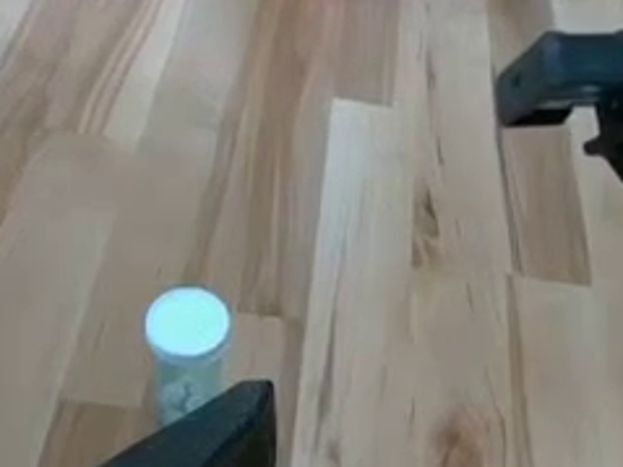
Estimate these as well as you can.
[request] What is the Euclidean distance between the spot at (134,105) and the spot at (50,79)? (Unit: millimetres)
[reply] They're about 42 mm apart.
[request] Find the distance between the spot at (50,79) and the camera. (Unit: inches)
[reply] About 16.9 in.
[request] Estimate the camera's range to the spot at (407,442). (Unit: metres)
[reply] Somewhere near 0.324 m.
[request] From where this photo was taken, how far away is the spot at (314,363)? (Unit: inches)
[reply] I'd estimate 13.5 in.
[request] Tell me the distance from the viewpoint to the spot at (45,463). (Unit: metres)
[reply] Somewhere near 0.304 m.
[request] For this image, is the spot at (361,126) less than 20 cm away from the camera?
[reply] No.
